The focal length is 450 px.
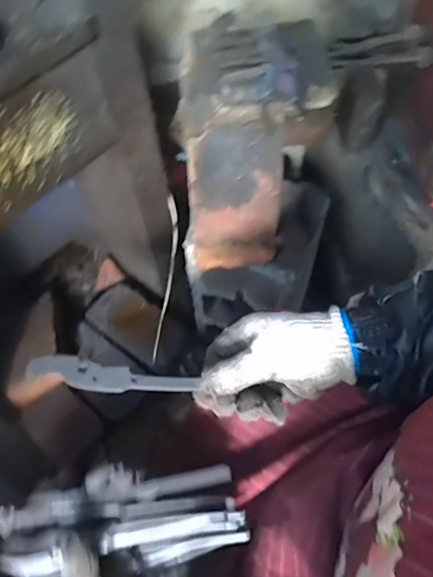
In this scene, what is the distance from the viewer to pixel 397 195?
685 mm

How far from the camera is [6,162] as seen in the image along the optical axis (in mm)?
530

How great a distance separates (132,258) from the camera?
1009mm

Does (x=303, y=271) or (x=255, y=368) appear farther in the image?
(x=303, y=271)

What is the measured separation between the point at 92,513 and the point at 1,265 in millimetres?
981

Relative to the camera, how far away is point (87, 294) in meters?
1.050

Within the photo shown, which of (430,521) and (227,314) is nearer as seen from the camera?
(430,521)

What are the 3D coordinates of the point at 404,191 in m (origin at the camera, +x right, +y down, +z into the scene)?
(0.291, -0.150, 0.688)

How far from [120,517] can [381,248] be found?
56.6 cm

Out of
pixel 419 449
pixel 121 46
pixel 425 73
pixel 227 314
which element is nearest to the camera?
pixel 419 449

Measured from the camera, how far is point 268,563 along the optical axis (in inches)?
14.20

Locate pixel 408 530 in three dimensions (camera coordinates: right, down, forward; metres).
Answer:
(0.100, 0.126, 0.232)

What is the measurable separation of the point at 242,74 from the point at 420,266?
378 mm

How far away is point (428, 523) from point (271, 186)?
0.431 meters

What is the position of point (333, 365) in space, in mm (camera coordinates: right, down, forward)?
(94, 62, 358)

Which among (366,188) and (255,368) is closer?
(255,368)

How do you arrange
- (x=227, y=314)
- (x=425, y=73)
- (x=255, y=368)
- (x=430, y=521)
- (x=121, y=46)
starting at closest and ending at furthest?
1. (x=430, y=521)
2. (x=255, y=368)
3. (x=121, y=46)
4. (x=425, y=73)
5. (x=227, y=314)

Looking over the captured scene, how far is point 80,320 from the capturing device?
0.967m

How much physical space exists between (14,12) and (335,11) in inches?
39.89

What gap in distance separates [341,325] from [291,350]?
4.4 cm

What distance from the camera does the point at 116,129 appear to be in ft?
2.038

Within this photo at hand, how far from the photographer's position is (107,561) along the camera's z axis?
13.52 inches

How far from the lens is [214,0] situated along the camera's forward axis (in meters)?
1.196
